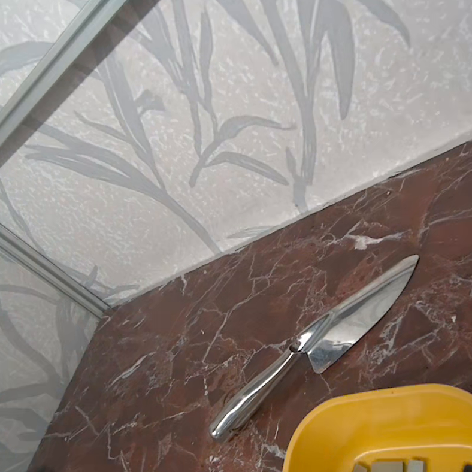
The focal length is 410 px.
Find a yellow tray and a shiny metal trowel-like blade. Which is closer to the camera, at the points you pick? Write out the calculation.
Yellow tray: at (428, 422), depth ≈ 30.9 cm
Shiny metal trowel-like blade: at (340, 327), depth ≈ 43.8 cm
Depths: 30.9 < 43.8
Answer: yellow tray
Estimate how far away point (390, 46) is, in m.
0.497
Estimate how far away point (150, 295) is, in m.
0.846
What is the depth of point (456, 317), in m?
0.378
